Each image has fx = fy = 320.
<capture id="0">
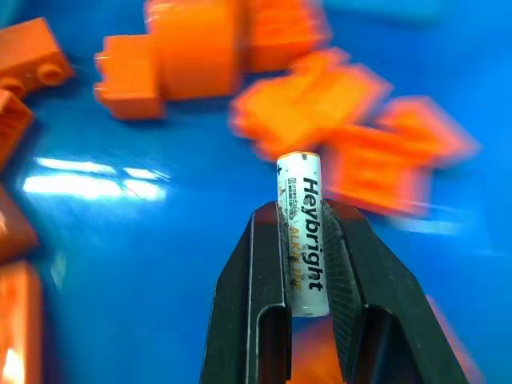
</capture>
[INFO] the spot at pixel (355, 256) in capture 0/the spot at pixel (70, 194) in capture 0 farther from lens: The spot at pixel (70, 194) in capture 0
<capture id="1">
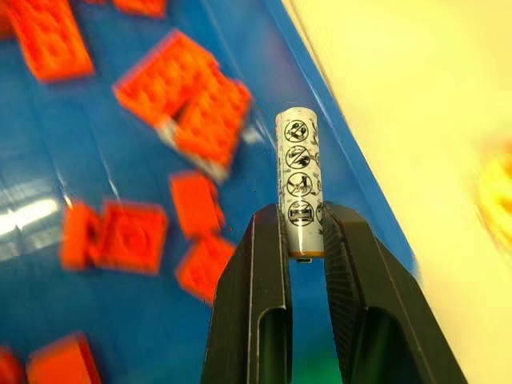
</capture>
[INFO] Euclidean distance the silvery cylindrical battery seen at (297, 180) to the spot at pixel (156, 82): 0.13 meters
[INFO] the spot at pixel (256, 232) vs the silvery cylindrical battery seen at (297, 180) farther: The silvery cylindrical battery seen at (297, 180)
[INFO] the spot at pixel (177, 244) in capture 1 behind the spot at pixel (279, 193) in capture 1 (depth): 0.07 meters
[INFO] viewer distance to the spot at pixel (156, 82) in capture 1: 0.19 meters
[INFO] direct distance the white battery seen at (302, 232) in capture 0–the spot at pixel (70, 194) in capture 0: 0.09 meters
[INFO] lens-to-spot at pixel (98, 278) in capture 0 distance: 0.11 meters
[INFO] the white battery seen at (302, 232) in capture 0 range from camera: 0.09 meters
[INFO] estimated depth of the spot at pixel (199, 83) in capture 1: 0.20 meters
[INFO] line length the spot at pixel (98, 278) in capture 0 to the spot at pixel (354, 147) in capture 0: 0.11 meters
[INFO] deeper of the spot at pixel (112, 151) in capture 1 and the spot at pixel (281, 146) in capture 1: The spot at pixel (112, 151) in capture 1
